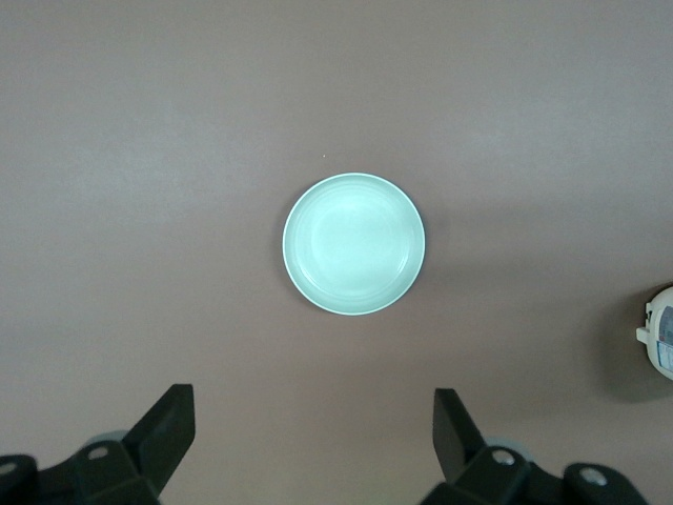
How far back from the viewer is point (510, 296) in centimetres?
55.4

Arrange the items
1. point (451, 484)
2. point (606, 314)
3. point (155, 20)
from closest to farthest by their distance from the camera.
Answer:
point (451, 484) < point (155, 20) < point (606, 314)

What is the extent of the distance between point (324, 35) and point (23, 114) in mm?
394

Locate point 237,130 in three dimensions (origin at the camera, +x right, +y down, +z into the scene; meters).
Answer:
(-0.130, -0.162, 0.518)

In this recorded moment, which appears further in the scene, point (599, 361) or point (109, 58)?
point (599, 361)

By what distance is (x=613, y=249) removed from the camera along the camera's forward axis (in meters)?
0.545

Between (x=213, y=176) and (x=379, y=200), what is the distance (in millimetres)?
216

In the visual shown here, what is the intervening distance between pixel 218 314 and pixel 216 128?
24.4 centimetres

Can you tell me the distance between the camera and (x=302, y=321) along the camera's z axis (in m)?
0.559

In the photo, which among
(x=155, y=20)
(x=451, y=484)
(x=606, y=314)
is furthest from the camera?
(x=606, y=314)

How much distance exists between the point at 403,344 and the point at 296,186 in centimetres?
25.9

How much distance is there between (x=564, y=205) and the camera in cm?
53.3

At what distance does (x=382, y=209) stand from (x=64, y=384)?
1.660ft

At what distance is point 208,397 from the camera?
22.57 inches

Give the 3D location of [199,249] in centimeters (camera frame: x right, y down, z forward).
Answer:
(-18.7, -1.1, 54.2)

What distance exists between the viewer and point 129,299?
551 millimetres

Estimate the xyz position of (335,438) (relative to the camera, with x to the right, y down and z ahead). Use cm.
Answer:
(-0.5, 25.8, 58.2)

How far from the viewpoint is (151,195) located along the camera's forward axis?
530 mm

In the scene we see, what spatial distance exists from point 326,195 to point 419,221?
0.405ft

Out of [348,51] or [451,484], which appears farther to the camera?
[348,51]

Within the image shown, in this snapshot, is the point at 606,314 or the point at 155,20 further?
the point at 606,314

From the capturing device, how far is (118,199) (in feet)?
1.742

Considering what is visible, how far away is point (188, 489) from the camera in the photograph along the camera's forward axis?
0.592 meters
